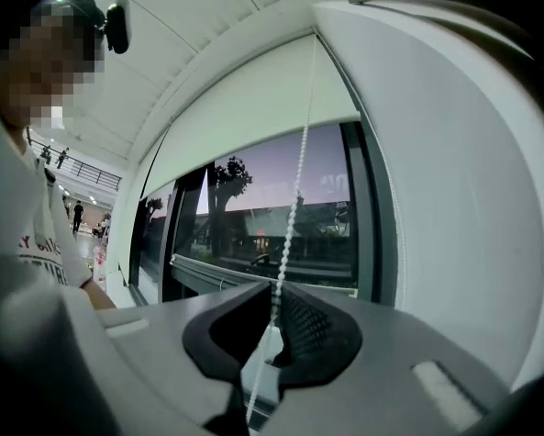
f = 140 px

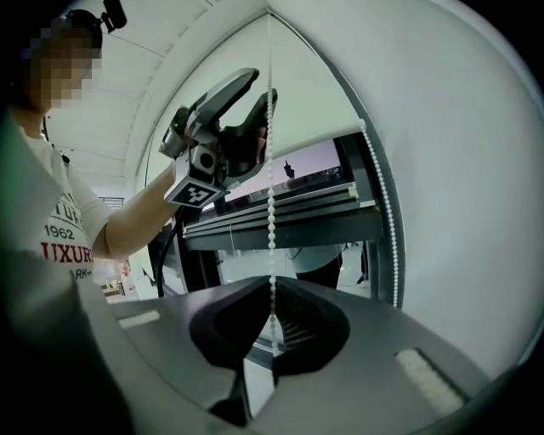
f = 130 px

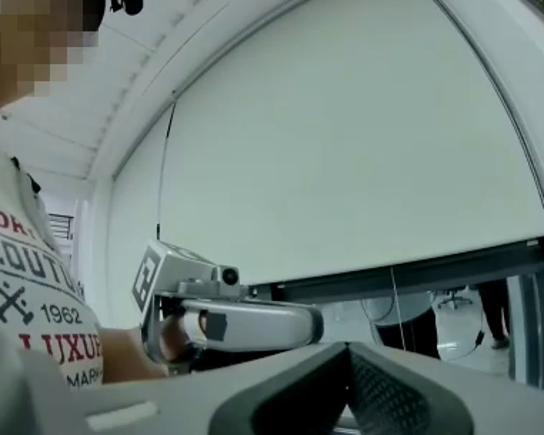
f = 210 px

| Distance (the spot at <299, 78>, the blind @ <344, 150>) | 44.5 centimeters |
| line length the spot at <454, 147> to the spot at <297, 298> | 70.7 centimeters |
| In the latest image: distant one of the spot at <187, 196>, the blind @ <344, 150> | the spot at <187, 196> |
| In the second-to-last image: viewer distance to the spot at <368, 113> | 19.9 centimeters |
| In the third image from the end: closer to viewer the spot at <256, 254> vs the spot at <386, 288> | the spot at <386, 288> |
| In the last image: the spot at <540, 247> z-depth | 26.4 centimeters |
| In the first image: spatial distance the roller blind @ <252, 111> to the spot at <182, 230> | 65.2 centimeters |
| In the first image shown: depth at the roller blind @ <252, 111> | 49.1 centimeters |
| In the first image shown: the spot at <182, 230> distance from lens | 64.8 centimeters |
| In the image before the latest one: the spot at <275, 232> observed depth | 36.1 centimeters |
